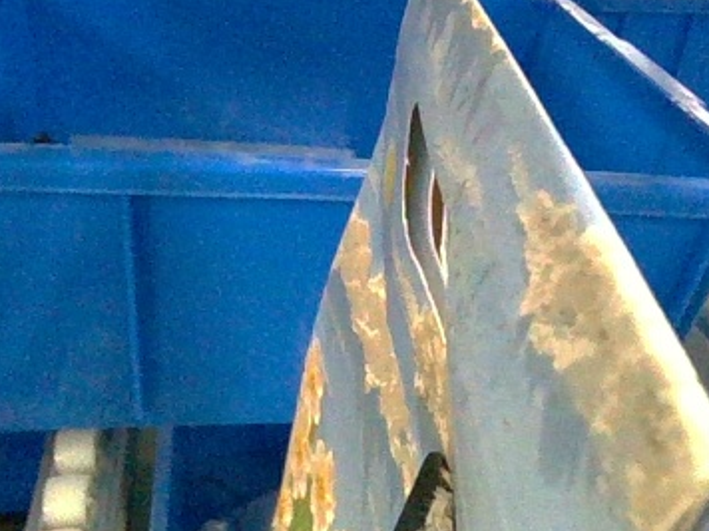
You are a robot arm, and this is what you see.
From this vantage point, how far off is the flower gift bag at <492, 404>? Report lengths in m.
I'd estimate 0.077 metres.
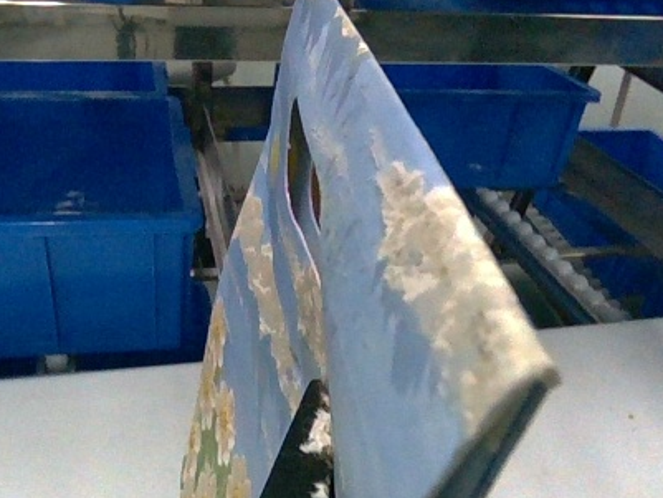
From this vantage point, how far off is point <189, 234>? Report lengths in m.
I'd estimate 0.616 metres.
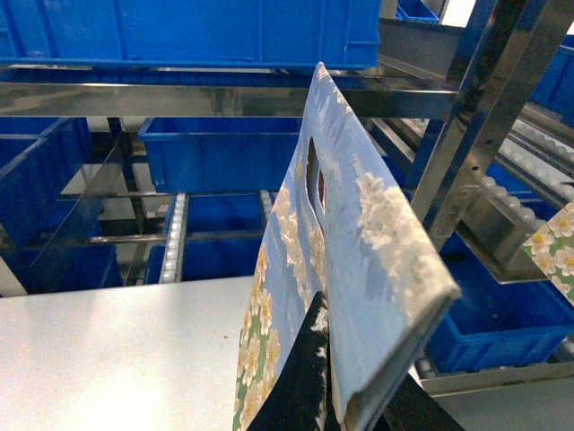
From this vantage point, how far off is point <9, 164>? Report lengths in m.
I'd estimate 0.679 metres.
